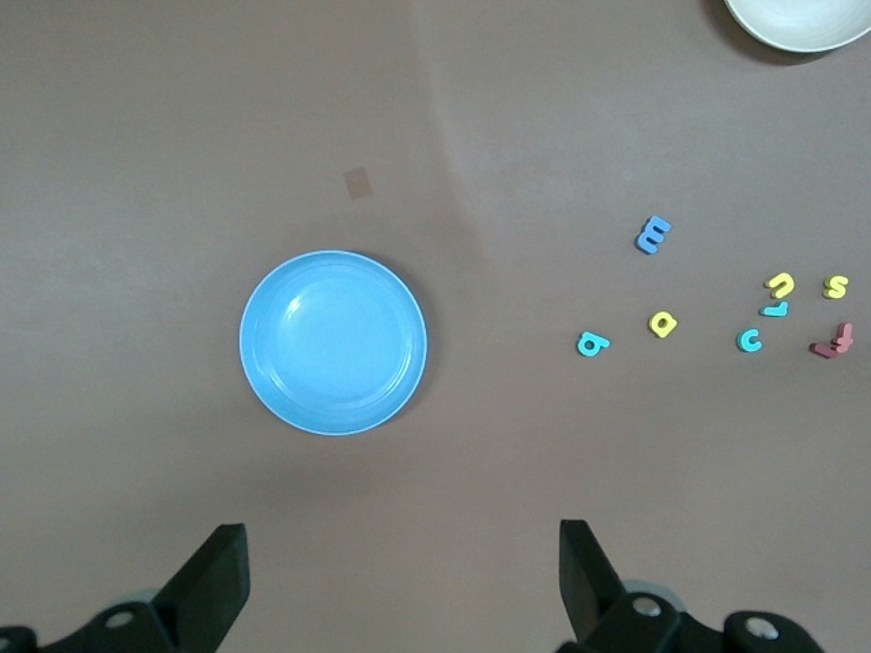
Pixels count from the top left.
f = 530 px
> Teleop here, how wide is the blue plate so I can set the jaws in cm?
19.7 cm
